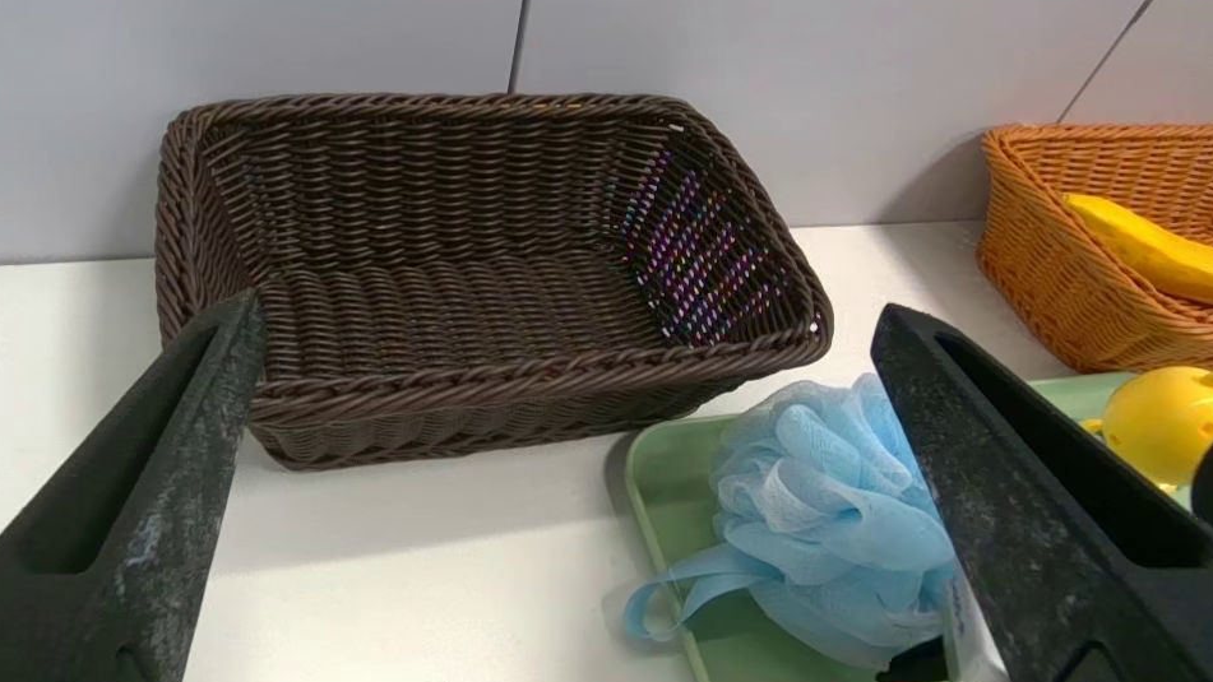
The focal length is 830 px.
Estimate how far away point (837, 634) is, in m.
0.334
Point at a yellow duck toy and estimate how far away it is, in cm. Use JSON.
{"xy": [1175, 406], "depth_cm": 35.3}
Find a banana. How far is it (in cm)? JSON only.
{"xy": [1198, 272], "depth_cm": 55.1}
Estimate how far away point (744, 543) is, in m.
0.336
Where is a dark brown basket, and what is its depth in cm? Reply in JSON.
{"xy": [518, 256], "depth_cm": 50.8}
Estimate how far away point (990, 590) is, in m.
0.095
